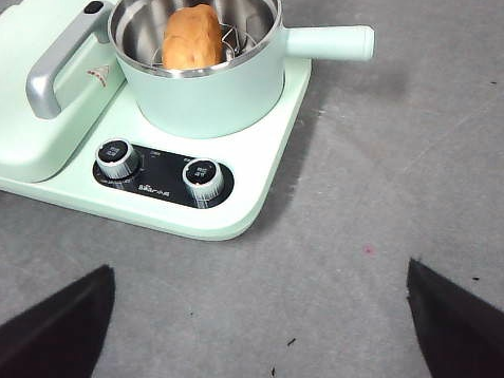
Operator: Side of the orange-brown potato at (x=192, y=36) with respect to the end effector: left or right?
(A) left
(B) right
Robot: A
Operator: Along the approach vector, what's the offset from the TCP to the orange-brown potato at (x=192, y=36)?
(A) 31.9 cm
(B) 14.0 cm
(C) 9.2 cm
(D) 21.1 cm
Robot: A
